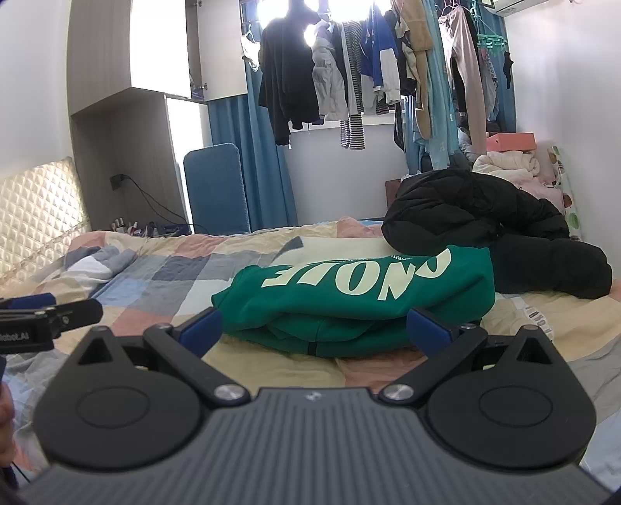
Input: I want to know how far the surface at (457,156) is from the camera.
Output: 167.6 cm
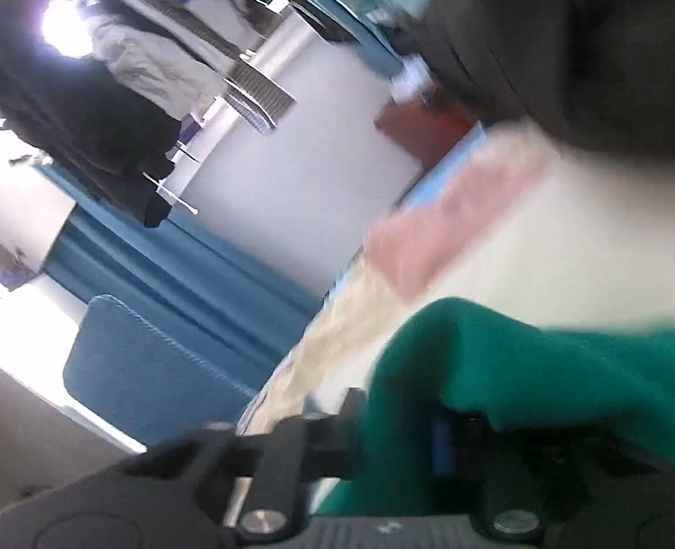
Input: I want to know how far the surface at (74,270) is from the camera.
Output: 186.9 cm
